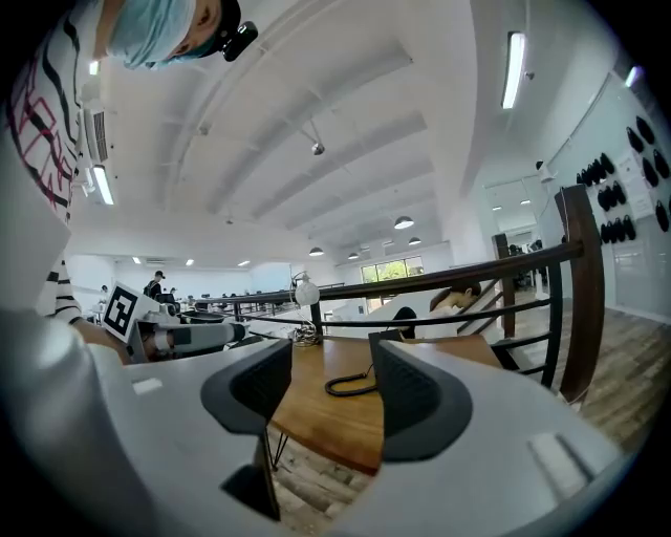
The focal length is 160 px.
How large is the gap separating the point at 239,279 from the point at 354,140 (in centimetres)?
629.4

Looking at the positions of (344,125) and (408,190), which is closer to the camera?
(344,125)

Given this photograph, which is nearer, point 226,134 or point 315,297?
point 315,297

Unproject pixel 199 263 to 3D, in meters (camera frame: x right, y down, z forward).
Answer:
(-4.853, -0.107, 4.774)

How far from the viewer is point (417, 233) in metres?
6.859

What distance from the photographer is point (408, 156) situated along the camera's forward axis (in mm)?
3509

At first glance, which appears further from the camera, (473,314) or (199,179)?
(199,179)

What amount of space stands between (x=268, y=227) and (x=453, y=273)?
672.3 cm

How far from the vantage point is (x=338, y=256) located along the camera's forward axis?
7.716 m

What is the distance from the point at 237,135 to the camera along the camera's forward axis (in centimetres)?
230.1

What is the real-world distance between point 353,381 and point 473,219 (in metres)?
3.982

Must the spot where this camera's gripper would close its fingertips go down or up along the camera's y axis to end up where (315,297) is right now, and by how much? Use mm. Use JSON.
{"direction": "down", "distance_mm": 123}

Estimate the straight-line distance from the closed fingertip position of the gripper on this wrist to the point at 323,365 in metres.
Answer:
0.629

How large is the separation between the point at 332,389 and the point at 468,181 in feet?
10.663

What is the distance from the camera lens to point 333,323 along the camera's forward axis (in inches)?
43.30

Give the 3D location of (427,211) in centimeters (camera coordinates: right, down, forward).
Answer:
(404.5, -238.9, 605.9)

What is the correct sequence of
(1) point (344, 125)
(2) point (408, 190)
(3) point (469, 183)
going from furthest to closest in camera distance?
(2) point (408, 190)
(1) point (344, 125)
(3) point (469, 183)

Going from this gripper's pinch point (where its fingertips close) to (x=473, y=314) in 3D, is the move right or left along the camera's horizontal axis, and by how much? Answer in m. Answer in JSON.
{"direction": "right", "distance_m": 0.715}

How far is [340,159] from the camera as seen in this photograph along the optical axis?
362.7 cm

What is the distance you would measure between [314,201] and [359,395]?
5662 mm

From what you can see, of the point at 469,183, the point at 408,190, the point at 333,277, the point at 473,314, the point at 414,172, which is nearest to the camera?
the point at 473,314

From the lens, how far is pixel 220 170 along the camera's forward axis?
304.5 cm

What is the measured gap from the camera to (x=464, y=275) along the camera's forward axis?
651 millimetres

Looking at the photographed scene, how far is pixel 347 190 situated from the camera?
4.886m

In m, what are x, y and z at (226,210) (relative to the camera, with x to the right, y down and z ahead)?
(-3.699, -1.966, 4.757)

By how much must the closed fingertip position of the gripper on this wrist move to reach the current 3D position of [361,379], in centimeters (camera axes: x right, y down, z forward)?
(10.4, 34.0, 37.7)

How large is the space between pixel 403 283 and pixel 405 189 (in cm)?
525.4
